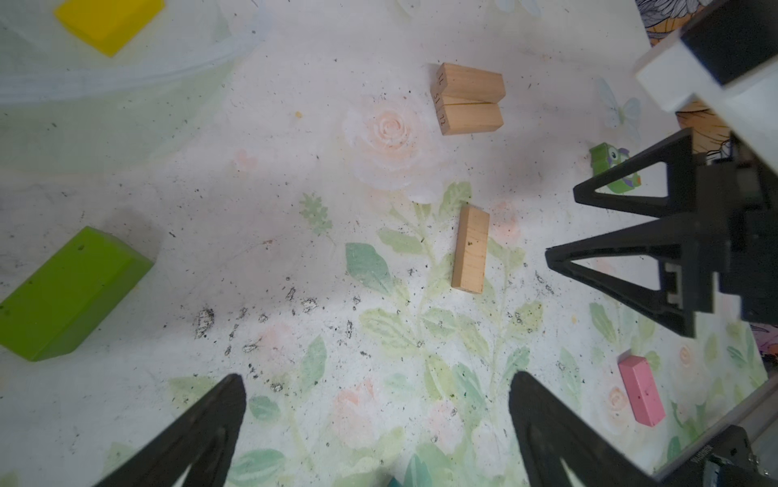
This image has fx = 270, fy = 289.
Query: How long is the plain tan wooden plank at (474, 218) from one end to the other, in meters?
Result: 0.076 meters
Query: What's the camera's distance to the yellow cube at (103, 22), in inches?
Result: 7.4 inches
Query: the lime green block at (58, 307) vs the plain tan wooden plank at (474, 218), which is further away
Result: The plain tan wooden plank
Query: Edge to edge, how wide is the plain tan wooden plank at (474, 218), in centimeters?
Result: 2.9 centimeters
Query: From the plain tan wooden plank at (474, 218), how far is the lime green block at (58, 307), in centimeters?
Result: 29.0 centimeters
